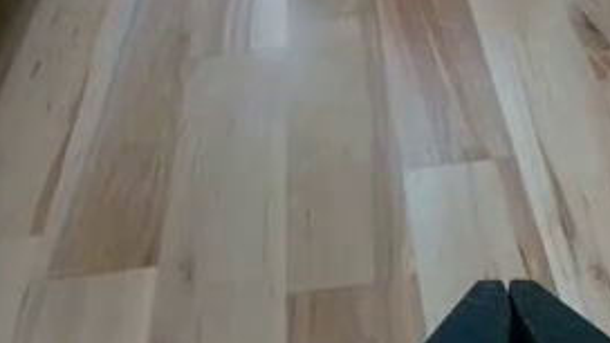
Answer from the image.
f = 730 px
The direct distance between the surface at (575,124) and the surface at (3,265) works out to 21.6 centimetres.
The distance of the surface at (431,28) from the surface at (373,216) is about 11.6 centimetres.
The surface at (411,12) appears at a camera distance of 34.6 centimetres.
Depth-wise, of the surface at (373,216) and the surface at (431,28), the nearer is the surface at (373,216).
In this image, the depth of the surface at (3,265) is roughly 27.5 centimetres.
